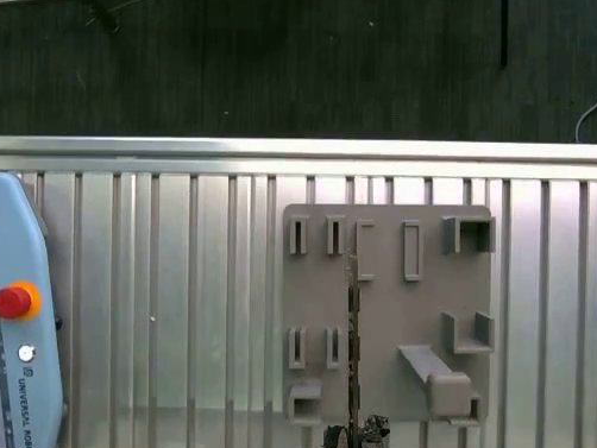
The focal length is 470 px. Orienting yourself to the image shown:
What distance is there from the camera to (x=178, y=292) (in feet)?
1.576

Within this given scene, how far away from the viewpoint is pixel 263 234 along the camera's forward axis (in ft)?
1.569

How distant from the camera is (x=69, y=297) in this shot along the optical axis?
0.484 meters

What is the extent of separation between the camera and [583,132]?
4.172 feet

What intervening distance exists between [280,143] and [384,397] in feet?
0.906

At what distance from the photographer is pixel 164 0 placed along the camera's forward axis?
4.434 feet

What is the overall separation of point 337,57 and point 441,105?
1.031 ft

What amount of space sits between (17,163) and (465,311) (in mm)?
479

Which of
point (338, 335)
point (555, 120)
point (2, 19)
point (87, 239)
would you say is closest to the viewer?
point (338, 335)

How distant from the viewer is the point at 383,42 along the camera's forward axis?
130.8 cm

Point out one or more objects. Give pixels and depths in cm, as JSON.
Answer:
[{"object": "grey fixture", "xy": [418, 304], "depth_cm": 46.0}]

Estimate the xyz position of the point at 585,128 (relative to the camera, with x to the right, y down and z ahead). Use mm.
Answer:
(794, -264, 1272)

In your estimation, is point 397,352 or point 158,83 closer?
point 397,352

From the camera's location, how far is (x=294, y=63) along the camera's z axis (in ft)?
4.320

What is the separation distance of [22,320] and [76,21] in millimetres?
1187

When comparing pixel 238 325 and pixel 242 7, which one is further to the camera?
pixel 242 7

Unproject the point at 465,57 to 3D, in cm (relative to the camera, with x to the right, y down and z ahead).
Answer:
(45.9, -45.7, 129.5)

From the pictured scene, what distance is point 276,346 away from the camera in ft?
1.548
